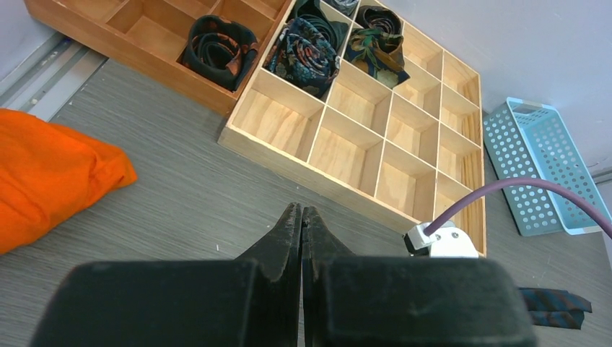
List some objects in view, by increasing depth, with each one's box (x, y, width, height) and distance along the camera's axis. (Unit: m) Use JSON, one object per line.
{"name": "orange cloth", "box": [0, 108, 137, 146], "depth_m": 0.279}
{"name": "dark folded necktie", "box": [182, 15, 76, 76], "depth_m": 0.411}
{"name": "brown wooden compartment box", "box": [25, 0, 266, 115], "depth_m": 0.425}
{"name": "rolled necktie", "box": [263, 17, 76, 81], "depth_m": 0.454}
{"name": "rolled necktie", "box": [345, 28, 65, 60], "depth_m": 0.501}
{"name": "light wooden compartment box", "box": [219, 22, 267, 232], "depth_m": 0.514}
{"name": "dark folded necktie", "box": [289, 0, 60, 51], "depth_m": 0.522}
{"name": "dark folded necktie", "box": [519, 288, 74, 42], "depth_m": 0.570}
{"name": "dark folded necktie", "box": [355, 6, 47, 29], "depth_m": 0.602}
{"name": "light blue plastic basket", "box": [484, 98, 127, 138], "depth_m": 0.613}

